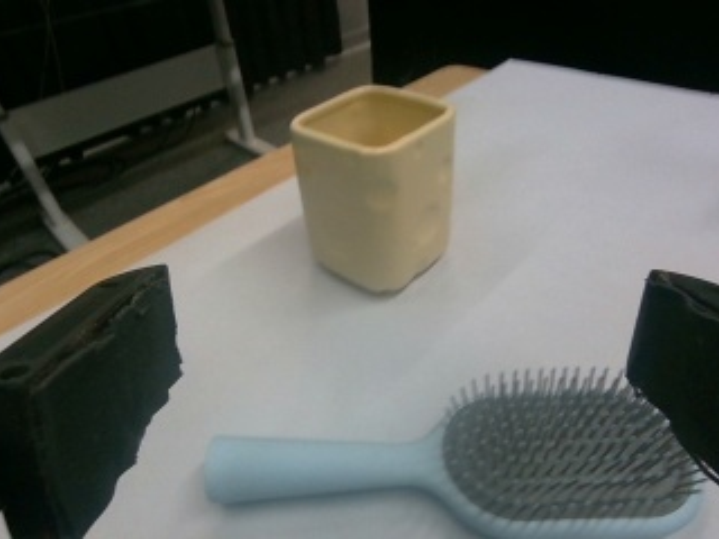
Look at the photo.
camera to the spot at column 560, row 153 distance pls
47.1 centimeters.
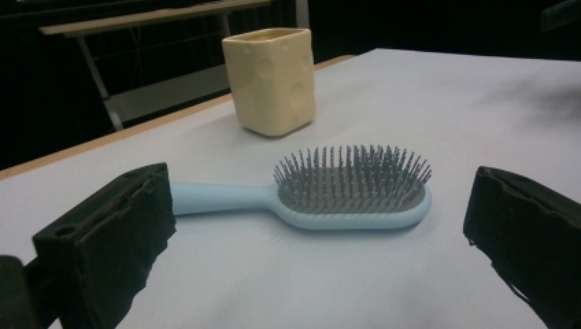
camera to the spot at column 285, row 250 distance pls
20.8 centimeters.
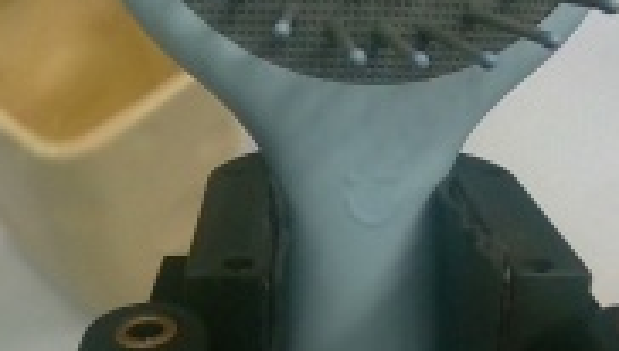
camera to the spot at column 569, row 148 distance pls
37.0 centimeters.
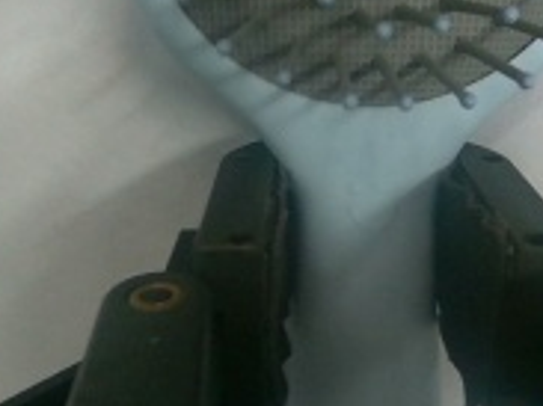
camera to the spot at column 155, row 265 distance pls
11.2 centimeters.
